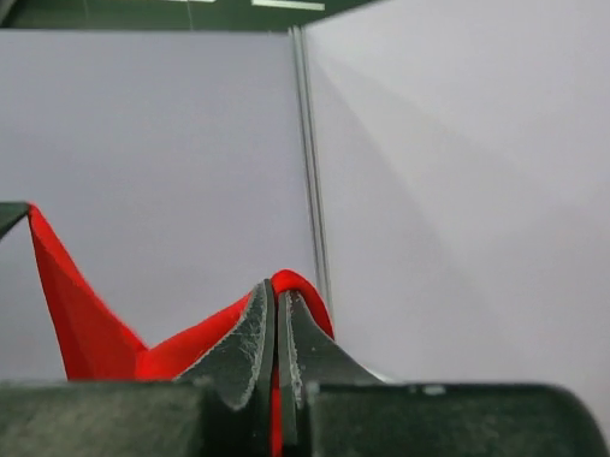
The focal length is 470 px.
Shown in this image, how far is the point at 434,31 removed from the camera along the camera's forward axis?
2.982ft

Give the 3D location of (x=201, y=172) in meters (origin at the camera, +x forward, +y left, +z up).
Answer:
(1.097, 0.244, 0.131)

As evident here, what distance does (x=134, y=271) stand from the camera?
1022 mm

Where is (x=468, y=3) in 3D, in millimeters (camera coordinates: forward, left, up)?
(845, -290, 401)

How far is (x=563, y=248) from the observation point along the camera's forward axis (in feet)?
2.786

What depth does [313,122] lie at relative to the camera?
1236mm

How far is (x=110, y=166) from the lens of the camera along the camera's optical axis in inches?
37.96

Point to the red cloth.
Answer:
(94, 325)

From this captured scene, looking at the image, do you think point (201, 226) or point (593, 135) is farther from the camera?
point (201, 226)

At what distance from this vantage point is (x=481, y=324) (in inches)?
39.93

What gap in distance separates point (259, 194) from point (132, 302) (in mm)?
409

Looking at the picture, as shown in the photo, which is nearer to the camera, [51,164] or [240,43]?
[51,164]

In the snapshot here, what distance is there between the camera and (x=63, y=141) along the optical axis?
901 mm

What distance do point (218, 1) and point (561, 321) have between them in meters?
1.937

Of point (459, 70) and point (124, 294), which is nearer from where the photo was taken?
point (459, 70)

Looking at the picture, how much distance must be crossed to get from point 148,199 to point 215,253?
0.713ft

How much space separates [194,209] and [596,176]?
0.800m

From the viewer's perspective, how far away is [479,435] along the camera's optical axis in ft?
0.107
